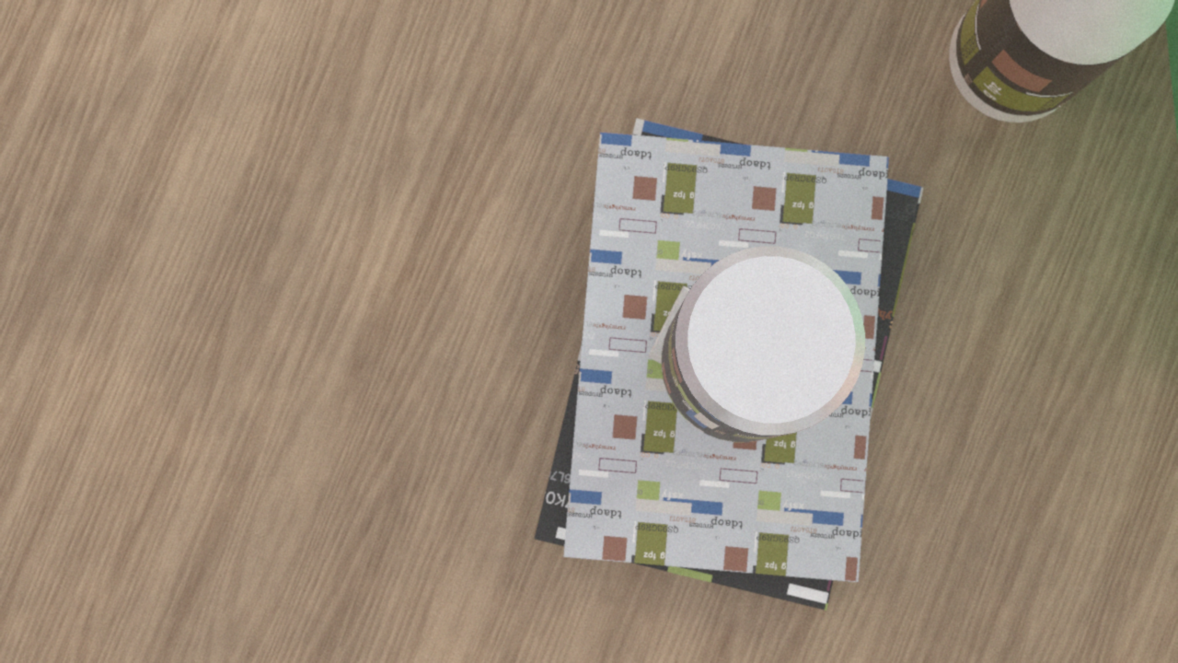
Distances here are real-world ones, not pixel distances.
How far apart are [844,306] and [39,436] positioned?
38.4 centimetres

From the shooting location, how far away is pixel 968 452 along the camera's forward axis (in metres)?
0.799

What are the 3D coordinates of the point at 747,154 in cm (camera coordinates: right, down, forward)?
(6.9, -7.7, 77.6)

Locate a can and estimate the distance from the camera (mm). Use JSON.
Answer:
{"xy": [763, 345], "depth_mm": 616}

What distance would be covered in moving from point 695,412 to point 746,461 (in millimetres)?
111

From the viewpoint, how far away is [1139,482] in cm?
79.8

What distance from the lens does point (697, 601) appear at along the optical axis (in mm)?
793

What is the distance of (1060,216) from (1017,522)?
5.49 inches

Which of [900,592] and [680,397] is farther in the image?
[900,592]

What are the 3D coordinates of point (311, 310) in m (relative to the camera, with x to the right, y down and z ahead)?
(-0.125, -0.009, 0.804)

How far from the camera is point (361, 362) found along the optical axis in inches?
31.56

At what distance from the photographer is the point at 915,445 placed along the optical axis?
2.623ft

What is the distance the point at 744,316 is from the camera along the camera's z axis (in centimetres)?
61.7

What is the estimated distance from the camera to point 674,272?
2.533 feet

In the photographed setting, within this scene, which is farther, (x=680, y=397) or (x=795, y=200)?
(x=795, y=200)

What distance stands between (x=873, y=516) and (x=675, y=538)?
96mm

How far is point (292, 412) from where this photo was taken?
0.800 m
